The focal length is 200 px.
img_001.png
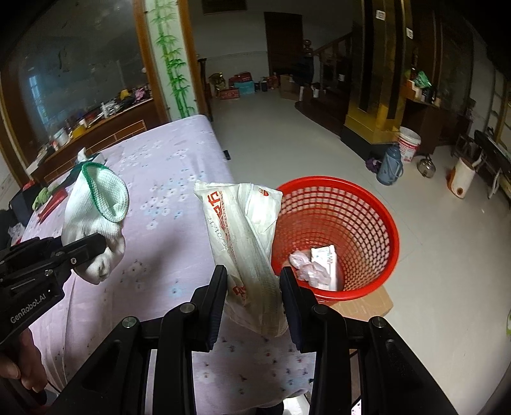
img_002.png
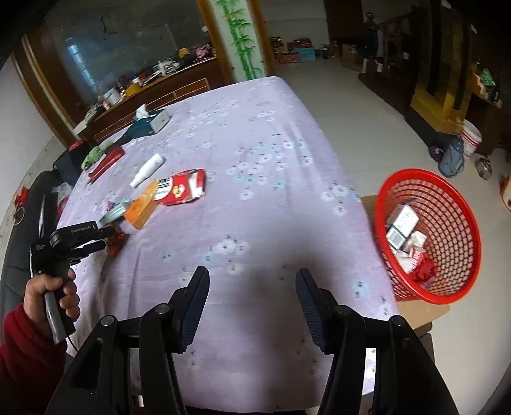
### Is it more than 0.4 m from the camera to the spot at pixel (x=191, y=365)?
No

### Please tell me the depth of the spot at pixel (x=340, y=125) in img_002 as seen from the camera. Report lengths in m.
I'd say 1.521 m.

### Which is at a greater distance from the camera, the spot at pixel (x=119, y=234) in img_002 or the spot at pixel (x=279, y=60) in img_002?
The spot at pixel (x=279, y=60) in img_002 is farther.

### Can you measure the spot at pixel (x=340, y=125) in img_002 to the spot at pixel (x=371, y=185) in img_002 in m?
Straight line: 0.739 m.

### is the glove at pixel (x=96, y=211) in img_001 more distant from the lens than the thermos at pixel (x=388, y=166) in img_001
No

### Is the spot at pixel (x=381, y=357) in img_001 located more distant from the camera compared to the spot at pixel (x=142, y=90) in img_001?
No

